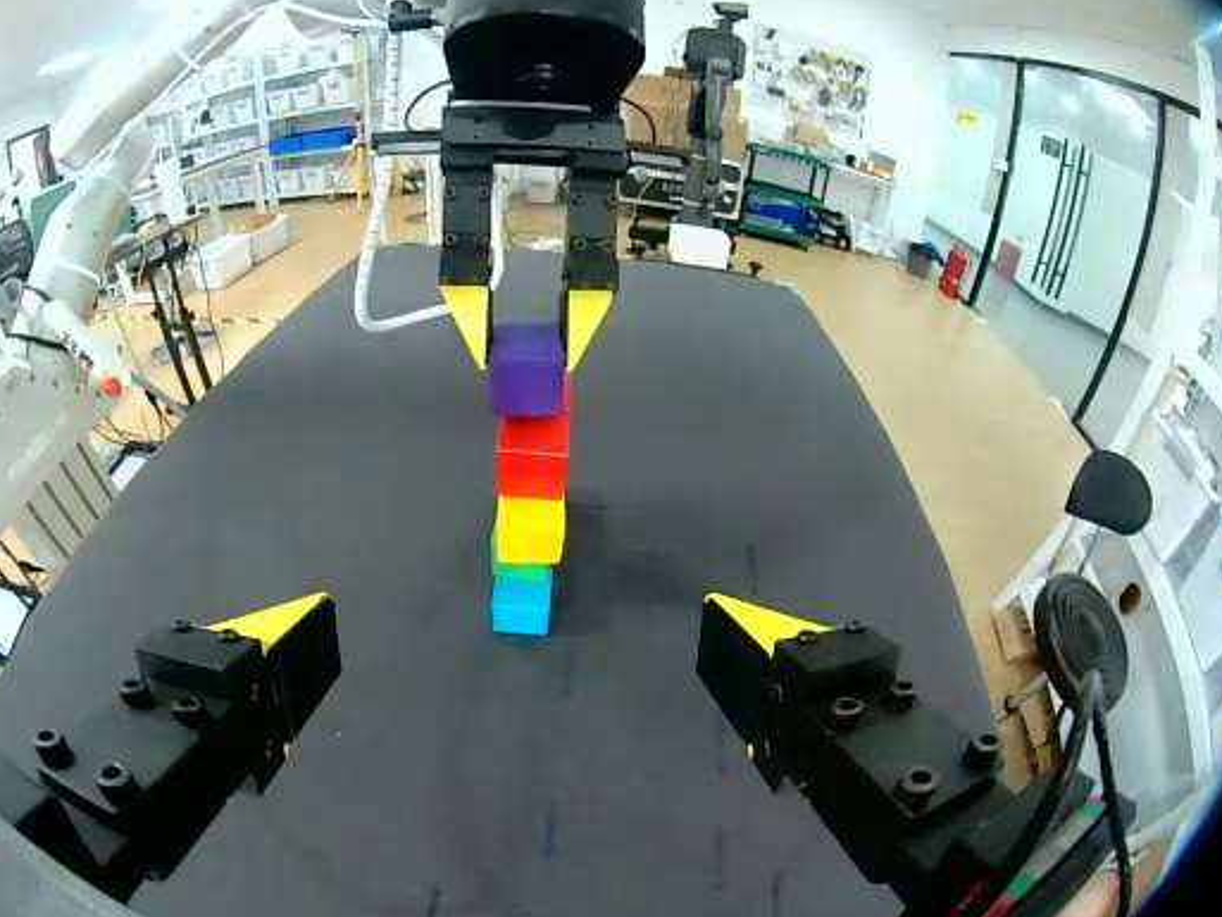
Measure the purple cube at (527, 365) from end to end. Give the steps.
Actual size ≈ 4.2 cm
Opposite edges: (527, 322), (527, 418)
Size in pixels = 418 - 322 = 96 px
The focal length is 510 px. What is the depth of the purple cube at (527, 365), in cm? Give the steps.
Depth = focal length · actual size / size in pixels = 510 · 4.2 / 96 = 22.3 cm
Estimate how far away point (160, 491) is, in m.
0.33
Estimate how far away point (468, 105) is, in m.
0.17
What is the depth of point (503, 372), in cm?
20.5
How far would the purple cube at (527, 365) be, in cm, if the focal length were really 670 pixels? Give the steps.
Depth = focal length · actual size / size in pixels = 670 · 4.2 / 96 = 29.3 cm
